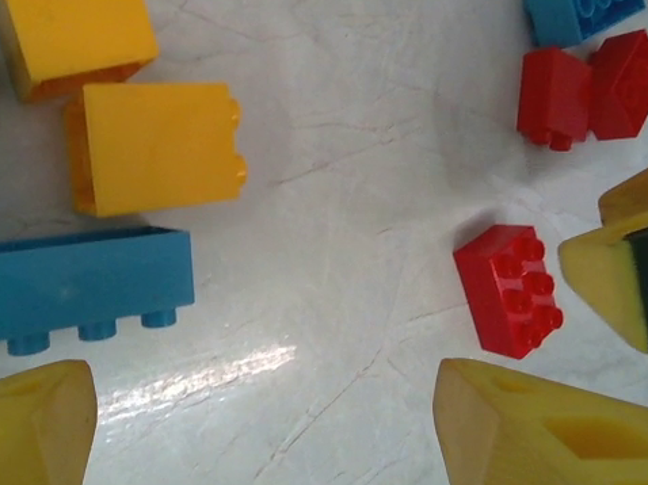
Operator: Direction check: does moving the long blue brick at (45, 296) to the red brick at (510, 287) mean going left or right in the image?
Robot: right
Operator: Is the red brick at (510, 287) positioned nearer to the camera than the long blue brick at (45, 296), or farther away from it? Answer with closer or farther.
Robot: farther
